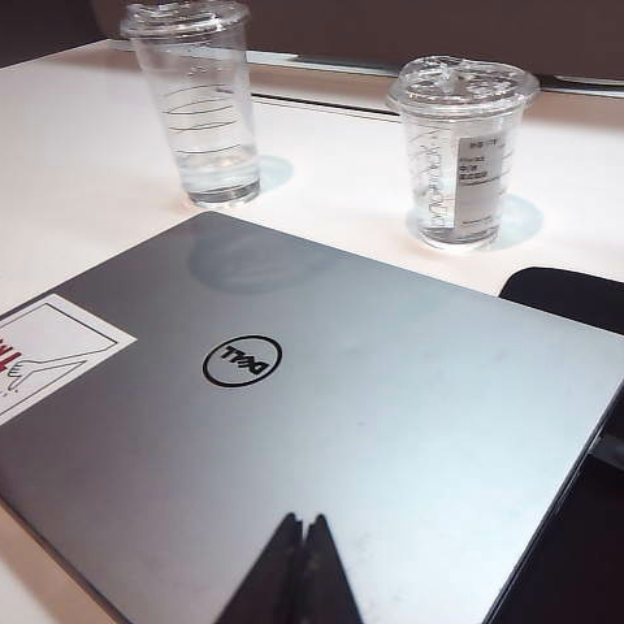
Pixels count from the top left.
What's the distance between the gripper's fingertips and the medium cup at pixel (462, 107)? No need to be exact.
30 cm.
